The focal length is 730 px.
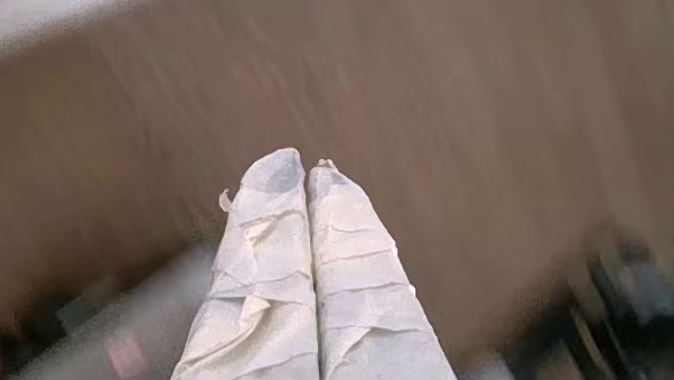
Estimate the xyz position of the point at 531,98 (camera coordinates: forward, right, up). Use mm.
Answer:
(1422, 350, 167)

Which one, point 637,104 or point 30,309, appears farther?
point 637,104

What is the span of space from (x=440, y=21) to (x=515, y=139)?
265 millimetres

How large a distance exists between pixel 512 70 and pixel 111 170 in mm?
799

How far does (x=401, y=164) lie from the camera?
120.8cm

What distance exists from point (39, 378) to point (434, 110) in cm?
82.3

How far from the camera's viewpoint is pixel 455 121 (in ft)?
4.24

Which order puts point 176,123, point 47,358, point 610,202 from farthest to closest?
point 610,202 → point 176,123 → point 47,358

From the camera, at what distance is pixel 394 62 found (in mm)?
1219

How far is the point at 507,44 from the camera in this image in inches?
54.30

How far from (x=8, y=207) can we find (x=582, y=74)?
115.7cm

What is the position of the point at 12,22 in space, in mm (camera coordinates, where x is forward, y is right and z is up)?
(750, -347, 180)

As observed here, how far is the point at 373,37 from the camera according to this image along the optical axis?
118.8cm

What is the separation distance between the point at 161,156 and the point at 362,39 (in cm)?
40.3

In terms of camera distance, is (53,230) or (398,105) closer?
(53,230)

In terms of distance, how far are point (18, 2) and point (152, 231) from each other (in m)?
0.32

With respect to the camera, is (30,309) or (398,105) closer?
(30,309)

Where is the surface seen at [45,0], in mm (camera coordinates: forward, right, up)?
(776, -321, 209)

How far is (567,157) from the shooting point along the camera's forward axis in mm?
1484

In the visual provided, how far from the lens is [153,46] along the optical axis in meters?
0.94

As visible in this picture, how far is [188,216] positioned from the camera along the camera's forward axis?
953 mm

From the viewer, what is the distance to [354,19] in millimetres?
1165

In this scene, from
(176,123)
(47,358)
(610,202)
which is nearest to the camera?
(47,358)
